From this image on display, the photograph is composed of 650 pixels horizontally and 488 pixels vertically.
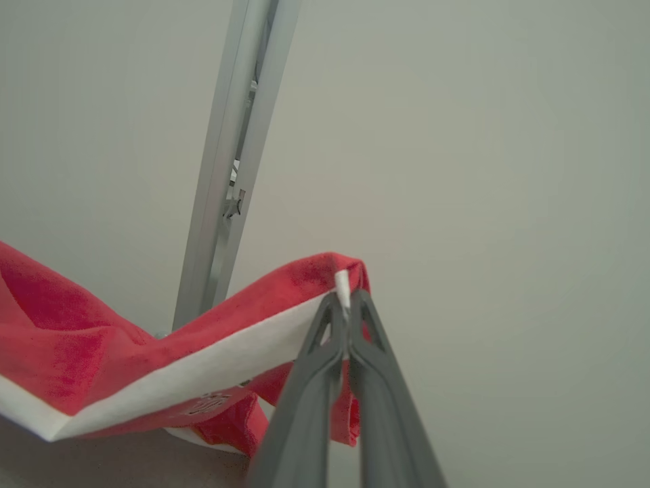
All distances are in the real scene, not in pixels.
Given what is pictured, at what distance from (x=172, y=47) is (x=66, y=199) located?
1.013 ft

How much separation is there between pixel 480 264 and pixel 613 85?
22.8cm

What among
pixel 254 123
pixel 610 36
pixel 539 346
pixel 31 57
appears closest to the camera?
pixel 610 36

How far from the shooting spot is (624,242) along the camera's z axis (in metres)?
0.350

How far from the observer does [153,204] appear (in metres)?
0.520

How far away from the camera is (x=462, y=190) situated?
39.7cm

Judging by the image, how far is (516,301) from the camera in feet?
1.296

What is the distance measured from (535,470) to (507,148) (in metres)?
0.429

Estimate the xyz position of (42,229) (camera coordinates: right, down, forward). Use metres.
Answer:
(-0.490, -0.025, 0.596)

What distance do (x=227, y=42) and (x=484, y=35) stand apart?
307mm

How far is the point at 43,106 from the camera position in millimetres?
546

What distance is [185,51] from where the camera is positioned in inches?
18.25

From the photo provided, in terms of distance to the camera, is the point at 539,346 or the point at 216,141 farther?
the point at 216,141

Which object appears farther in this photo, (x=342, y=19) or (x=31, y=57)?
(x=31, y=57)

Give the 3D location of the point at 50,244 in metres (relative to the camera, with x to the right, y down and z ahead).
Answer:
(-0.479, 0.001, 0.598)

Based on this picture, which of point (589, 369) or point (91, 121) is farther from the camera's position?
point (91, 121)

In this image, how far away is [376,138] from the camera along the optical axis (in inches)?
16.53

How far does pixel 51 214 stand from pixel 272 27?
0.477 meters

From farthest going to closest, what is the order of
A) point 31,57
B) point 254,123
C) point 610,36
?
point 31,57 → point 254,123 → point 610,36

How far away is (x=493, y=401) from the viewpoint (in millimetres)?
423

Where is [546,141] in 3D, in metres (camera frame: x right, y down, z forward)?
(0.242, -0.113, 0.362)

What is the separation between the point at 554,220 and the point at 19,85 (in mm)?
801

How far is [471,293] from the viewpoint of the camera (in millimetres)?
411
